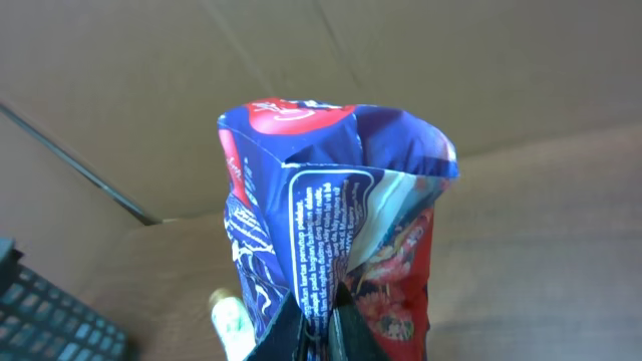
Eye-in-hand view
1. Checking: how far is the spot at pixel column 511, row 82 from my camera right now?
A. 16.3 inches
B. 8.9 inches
A. 16.3 inches
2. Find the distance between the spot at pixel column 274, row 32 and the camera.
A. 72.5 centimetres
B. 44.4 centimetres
B. 44.4 centimetres
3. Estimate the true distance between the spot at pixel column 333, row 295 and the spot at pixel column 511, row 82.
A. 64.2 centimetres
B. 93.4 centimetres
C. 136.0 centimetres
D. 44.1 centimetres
D. 44.1 centimetres
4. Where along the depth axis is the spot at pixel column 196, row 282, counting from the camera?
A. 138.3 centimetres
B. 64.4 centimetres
B. 64.4 centimetres
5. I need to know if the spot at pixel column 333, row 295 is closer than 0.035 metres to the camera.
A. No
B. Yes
A. No
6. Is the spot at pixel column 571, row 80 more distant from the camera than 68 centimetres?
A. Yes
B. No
B. No
